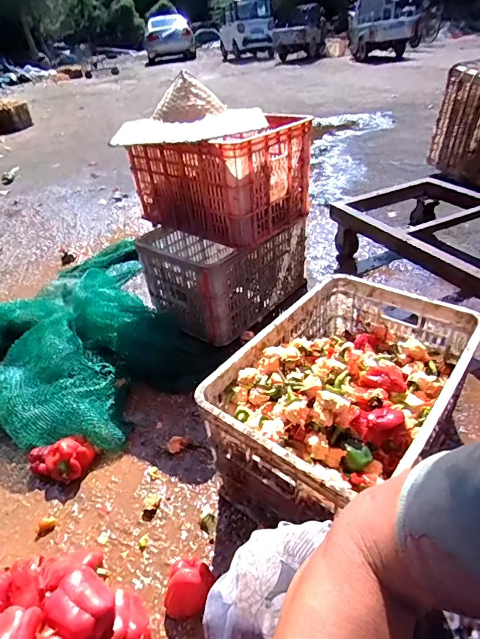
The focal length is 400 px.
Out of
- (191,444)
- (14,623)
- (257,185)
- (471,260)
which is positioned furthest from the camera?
(471,260)

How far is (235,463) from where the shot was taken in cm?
71.1

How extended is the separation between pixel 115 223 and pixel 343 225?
1315mm

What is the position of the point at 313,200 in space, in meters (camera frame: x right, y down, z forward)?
(0.410, -0.669, 2.233)

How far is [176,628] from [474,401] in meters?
0.82

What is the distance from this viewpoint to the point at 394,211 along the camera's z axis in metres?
1.85

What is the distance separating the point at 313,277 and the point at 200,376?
2.207 feet

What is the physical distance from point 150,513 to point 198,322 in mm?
608

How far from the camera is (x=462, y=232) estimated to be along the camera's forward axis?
169.0 cm

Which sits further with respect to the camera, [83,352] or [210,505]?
[83,352]

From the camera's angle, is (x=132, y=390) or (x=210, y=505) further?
(x=132, y=390)

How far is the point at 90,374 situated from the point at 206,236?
527 mm

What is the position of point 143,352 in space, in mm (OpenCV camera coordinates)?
(-266, 91, 1101)

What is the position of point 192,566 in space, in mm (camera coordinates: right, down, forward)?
(-81, 419, 676)

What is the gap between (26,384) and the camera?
100.2cm

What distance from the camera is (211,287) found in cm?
113.8

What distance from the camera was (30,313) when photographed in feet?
4.30

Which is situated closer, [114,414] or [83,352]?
[114,414]

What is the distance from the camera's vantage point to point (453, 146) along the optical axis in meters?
2.22

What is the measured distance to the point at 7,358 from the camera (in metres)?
1.10

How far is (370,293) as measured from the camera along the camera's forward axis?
954mm

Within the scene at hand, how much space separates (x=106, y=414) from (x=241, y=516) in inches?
16.84

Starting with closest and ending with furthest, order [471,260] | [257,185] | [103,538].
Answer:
[103,538]
[257,185]
[471,260]
